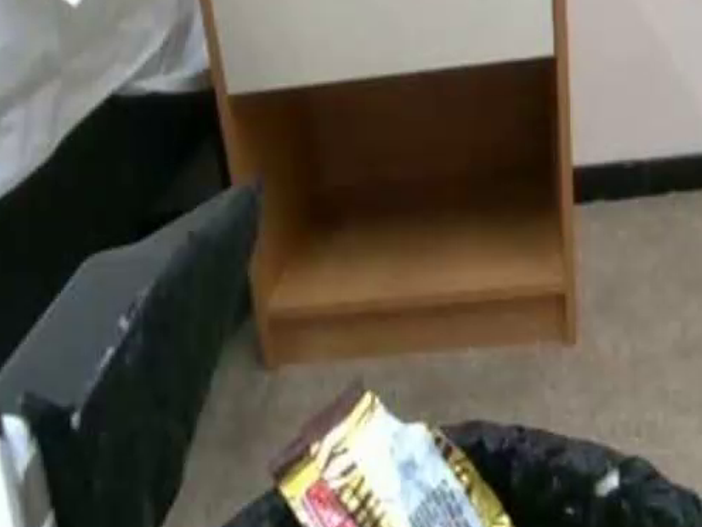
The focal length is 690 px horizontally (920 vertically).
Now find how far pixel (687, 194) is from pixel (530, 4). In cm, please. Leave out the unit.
49.3
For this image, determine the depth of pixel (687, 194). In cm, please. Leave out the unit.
103.1
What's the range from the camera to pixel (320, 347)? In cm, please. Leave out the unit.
90.5
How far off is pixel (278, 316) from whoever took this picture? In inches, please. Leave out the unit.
35.4
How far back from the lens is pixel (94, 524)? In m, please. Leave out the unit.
0.094
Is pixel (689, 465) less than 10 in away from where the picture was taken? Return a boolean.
False
